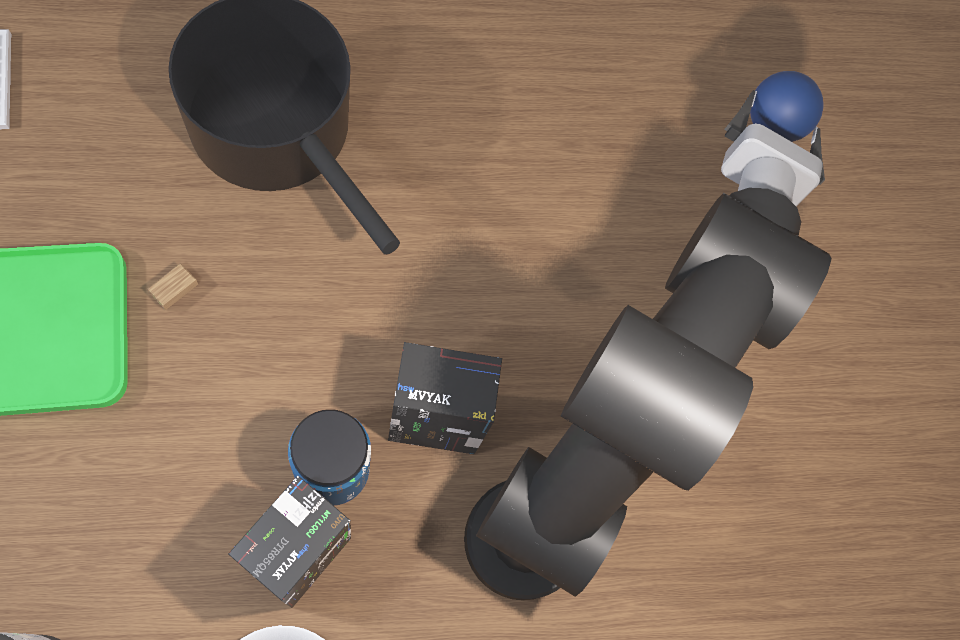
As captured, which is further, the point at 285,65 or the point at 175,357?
the point at 285,65

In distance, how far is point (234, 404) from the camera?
3.658 feet

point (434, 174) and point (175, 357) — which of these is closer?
point (175, 357)

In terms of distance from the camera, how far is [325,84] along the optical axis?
124.9 centimetres

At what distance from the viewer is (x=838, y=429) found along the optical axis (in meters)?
1.19

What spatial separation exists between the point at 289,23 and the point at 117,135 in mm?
246

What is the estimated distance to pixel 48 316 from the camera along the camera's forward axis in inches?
44.02

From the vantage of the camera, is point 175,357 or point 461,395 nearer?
point 461,395

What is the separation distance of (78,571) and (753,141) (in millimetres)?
806

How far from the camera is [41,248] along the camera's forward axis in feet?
3.69

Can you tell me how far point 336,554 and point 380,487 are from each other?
88 mm

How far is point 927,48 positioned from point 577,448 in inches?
36.70

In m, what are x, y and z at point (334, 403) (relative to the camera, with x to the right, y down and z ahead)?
(-0.164, 0.094, 1.129)

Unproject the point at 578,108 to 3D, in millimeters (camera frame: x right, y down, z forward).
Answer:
(127, -272, 1286)

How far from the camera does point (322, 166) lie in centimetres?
108.7

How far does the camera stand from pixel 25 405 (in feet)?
3.56

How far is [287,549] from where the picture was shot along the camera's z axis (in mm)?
917
